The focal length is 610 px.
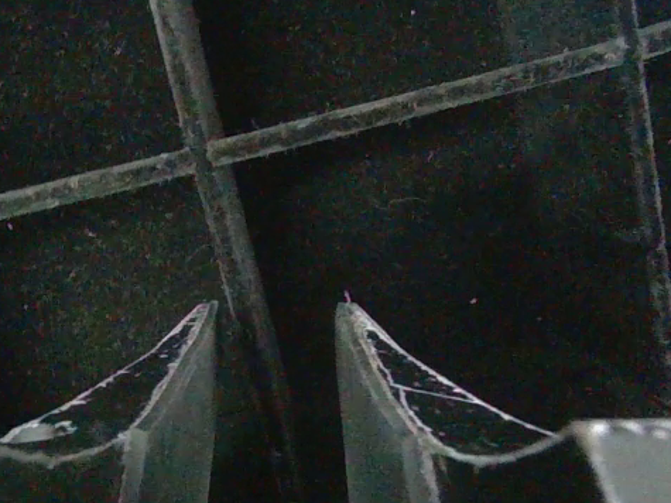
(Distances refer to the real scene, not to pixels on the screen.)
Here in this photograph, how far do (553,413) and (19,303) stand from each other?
0.459ft

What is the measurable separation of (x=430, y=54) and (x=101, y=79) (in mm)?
87

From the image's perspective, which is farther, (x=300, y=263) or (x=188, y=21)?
(x=300, y=263)

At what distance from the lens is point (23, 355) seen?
0.163 m

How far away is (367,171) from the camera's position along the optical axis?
16.9 centimetres

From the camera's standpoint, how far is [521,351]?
176 mm

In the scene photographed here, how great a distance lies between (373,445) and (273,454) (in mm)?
64

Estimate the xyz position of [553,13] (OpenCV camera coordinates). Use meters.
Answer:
(0.048, -0.053, 0.139)

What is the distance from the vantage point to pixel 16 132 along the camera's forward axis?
152mm

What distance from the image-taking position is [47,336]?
16.4cm

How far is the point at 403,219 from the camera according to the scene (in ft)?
0.569

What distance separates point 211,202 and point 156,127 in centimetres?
5.2

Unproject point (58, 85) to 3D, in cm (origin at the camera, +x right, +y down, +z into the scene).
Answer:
(-7.2, -4.3, 15.3)

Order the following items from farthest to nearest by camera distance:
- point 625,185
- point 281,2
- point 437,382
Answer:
point 281,2 > point 625,185 > point 437,382

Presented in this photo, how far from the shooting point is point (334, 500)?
14.2cm

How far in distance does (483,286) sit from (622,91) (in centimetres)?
6.9

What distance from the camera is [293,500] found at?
13.8 centimetres

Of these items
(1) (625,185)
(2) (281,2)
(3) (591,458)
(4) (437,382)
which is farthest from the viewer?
(2) (281,2)

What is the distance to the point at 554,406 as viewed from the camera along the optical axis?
150 millimetres

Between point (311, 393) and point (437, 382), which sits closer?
point (437, 382)

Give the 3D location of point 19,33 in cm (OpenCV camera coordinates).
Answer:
(-8.1, -5.6, 14.9)

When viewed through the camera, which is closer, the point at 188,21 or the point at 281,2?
the point at 188,21

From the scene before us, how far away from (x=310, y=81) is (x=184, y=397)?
0.102m
